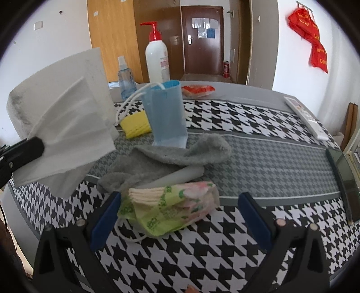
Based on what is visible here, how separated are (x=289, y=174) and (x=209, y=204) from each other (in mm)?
129

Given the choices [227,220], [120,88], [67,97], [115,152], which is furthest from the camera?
[120,88]

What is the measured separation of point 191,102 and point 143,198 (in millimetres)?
252

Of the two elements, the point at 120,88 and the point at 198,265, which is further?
the point at 120,88

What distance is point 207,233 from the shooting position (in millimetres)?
110

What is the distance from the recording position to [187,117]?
25.0cm

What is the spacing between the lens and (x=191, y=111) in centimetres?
26.5

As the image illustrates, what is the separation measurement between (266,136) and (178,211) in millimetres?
191

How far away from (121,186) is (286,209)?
0.183 metres

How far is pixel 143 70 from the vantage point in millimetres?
1215

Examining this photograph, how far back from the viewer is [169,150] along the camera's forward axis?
0.157m

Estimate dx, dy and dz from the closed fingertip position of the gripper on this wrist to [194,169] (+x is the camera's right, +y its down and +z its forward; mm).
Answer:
(13, -20, 5)

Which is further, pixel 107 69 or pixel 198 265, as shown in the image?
pixel 107 69

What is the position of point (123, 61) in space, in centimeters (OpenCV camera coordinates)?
(-15.0, -24.0, 27.8)

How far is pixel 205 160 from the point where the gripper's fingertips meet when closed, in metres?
0.038

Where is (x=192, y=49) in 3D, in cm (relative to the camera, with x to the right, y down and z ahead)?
(31.7, -265.6, 280.6)

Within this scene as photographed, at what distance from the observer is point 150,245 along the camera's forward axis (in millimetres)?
104

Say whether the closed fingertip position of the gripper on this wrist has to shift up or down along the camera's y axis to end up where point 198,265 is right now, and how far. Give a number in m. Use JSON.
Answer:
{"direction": "down", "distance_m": 0.059}

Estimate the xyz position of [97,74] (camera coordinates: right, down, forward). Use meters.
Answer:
(-0.141, -0.134, 0.173)

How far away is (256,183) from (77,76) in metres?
0.283

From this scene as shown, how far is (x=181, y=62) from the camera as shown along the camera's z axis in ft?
9.205

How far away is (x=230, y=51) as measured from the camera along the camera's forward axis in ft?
8.215

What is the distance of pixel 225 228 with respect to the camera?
111 millimetres

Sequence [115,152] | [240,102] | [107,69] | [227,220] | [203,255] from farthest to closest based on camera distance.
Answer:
[107,69] > [240,102] > [115,152] > [227,220] > [203,255]

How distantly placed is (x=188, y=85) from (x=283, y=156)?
0.888 feet

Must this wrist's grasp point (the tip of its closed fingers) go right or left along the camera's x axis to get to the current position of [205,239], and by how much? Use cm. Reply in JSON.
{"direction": "right", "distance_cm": 2.1}

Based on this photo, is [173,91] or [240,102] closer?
[173,91]
